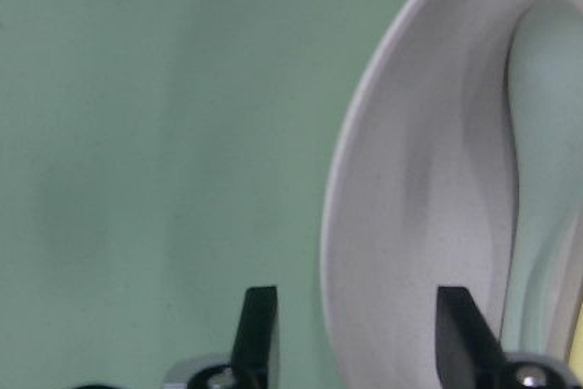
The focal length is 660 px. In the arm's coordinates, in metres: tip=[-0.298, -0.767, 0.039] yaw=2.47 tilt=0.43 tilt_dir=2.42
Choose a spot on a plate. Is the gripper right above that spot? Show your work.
Plate: pixel (419, 216)
Spot straight below the gripper: (327, 299)
Offset right in the picture ≈ 0.032 m
Offset up in the picture ≈ 0.016 m
Picture right, in the arm's axes = (cos(yaw), sin(yaw)) = (cos(2.47), sin(2.47)) = (-0.783, 0.622)
Picture up, in the arm's axes = (-sin(yaw), cos(yaw)) = (-0.622, -0.783)
Move = offset right × picture right + offset up × picture up = 0.032 × (-0.783, 0.622) + 0.016 × (-0.622, -0.783) = (-0.035, 0.007) m
Goal = tip + move = (-0.298, -0.767) + (-0.035, 0.007) = (-0.333, -0.760) m
Distance to move = √((-0.035)² + 0.007²) = 0.036 m
Lined up (within 0.02 m)? 0.036 ≥ 0.02, so no
